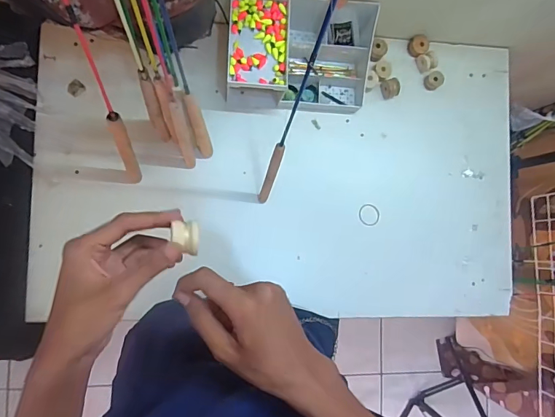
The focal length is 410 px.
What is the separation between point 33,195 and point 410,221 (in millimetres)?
618

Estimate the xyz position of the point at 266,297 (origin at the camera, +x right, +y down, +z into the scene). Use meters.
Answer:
(-0.009, 0.075, 0.344)

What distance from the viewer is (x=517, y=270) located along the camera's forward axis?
3.874 ft

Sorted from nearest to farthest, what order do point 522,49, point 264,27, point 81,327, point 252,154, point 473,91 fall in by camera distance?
1. point 81,327
2. point 264,27
3. point 252,154
4. point 473,91
5. point 522,49

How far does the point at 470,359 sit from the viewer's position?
4.311ft

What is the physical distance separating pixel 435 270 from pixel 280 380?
0.481 m

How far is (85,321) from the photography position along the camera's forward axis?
0.317m

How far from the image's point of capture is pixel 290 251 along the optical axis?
2.272 ft

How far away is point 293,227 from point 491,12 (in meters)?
0.618

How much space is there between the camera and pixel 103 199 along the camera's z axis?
64.9 cm

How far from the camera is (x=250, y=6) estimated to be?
610mm

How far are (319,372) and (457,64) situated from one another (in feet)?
2.039

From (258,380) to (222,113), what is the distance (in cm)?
44.4

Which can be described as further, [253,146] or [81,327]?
[253,146]

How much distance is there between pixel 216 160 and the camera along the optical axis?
2.219ft

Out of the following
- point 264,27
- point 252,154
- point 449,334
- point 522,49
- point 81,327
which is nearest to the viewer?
point 81,327

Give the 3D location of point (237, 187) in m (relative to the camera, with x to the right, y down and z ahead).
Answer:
(-0.068, -0.035, 0.684)

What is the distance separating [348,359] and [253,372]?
4.025 feet

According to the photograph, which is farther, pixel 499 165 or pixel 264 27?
pixel 499 165

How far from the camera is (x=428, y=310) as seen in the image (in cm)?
72.1

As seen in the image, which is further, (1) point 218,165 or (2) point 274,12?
(1) point 218,165

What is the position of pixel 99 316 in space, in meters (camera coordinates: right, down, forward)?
(-0.141, 0.086, 0.323)

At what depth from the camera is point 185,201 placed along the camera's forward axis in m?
0.683
